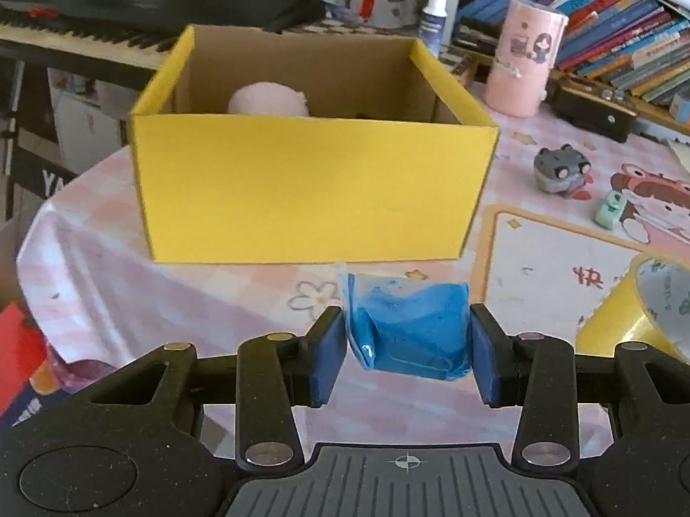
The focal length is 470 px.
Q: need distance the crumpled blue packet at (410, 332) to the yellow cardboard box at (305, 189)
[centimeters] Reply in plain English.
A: The distance of the crumpled blue packet from the yellow cardboard box is about 18.6 cm.
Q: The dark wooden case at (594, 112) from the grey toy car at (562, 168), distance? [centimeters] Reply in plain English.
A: Measured point to point, the dark wooden case and the grey toy car are 26.5 cm apart.
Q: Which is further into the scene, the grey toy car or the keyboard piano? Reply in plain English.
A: Of the grey toy car and the keyboard piano, the more remote from the camera is the keyboard piano.
